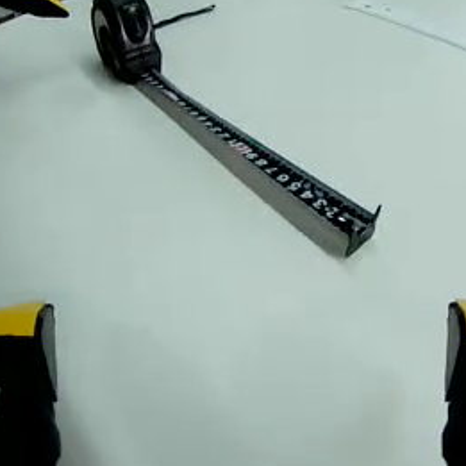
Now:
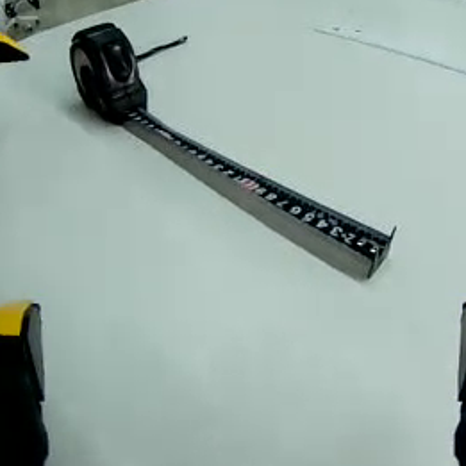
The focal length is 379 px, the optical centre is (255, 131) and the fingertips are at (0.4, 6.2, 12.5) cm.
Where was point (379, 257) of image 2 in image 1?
[360, 236]
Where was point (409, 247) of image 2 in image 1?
[399, 230]
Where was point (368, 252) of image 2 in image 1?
[349, 229]
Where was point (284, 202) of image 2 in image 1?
[273, 169]
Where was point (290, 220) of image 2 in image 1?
[276, 188]
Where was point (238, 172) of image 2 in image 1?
[234, 135]
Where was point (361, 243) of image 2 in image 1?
[343, 219]
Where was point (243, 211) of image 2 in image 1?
[233, 175]
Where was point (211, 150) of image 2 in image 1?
[212, 113]
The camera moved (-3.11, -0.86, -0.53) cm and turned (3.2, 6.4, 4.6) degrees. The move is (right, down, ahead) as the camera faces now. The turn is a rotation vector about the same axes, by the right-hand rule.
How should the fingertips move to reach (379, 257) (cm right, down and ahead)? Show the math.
Same point in image 1: (360, 236)
Lens distortion: too large to triangulate
Depth by eye ≈ 19.9 cm
Right of the camera ≈ 7.1 cm
Down from the camera ≈ 7.2 cm
Offset = (right, down, depth) − fingertips = (7.1, 7.2, 19.9) − (0.4, 6.2, 12.5) = (6.7, 1.0, 7.4) cm
Between the fingers? no
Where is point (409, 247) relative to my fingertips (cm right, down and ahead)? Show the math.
Same point in image 1: (399, 230)
Lens distortion: too large to triangulate
Depth by eye ≈ 21.9 cm
Right of the camera ≈ 9.8 cm
Down from the camera ≈ 7.4 cm
Offset = (right, down, depth) − fingertips = (9.8, 7.4, 21.9) − (0.4, 6.2, 12.5) = (9.4, 1.2, 9.4) cm
Between the fingers? no
